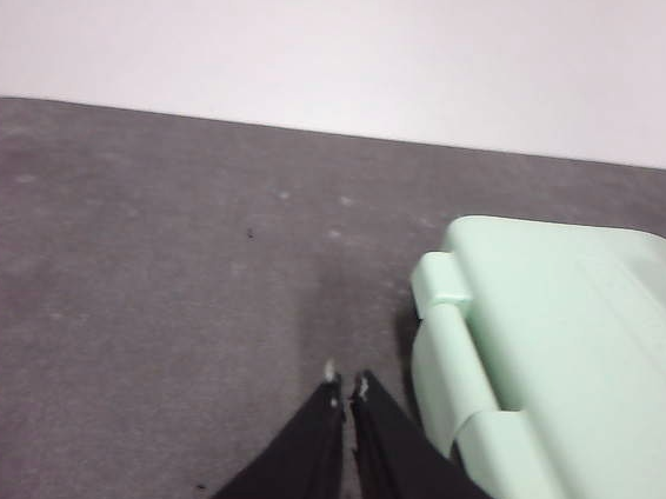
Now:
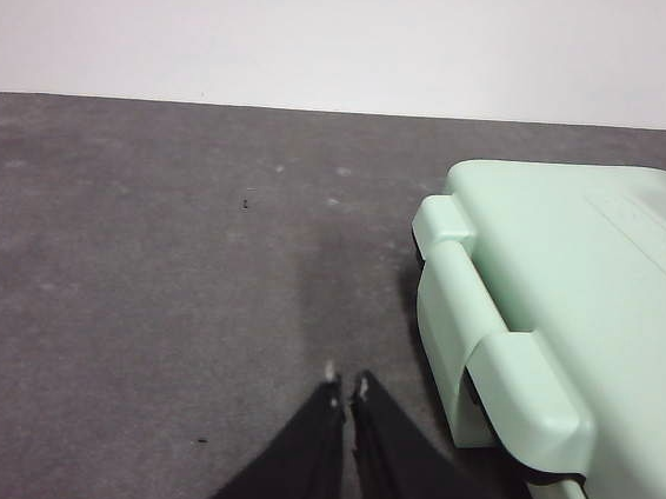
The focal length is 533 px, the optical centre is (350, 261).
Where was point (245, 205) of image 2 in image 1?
[249, 234]
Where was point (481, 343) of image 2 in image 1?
[471, 419]
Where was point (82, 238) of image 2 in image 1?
[91, 264]
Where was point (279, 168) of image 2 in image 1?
[284, 195]
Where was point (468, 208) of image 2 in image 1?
[466, 270]
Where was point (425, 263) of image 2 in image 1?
[421, 322]
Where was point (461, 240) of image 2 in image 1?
[458, 303]
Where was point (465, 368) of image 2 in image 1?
[454, 440]
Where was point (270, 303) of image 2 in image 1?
[270, 342]
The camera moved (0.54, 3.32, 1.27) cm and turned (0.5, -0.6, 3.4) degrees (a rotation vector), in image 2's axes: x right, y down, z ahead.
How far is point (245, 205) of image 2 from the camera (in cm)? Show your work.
Same point in image 1: (249, 234)
Lens distortion: small
Without the rotation = (249, 234) rotated by (-0.5, 0.6, -3.4) degrees = (254, 245)
Disparity in y = 245 - 205 = 40 px
Pixels from centre = 245 - 261 = -16 px
Depth = (focal length · move down - pixels from centre · move ahead) / disparity = (533 · 3.32 - (-16) · 1.27) / 40 = (1769.56 - (-20.32)) / 40 = 1789.88 / 40 = 44.7 cm
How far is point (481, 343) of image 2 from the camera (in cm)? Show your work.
Same point in image 1: (471, 419)
Lens distortion: small
Without the rotation = (471, 419) rotated by (-0.5, 0.6, -3.4) degrees = (487, 417)
Disparity in y = 417 - 343 = 74 px
Pixels from centre = 417 - 261 = 156 px
Depth = (focal length · move down - pixels from centre · move ahead) / disparity = (533 · 3.32 - 156 · 1.27) / 74 = (1769.56 - 198.12) / 74 = 1571.44 / 74 = 21.2 cm
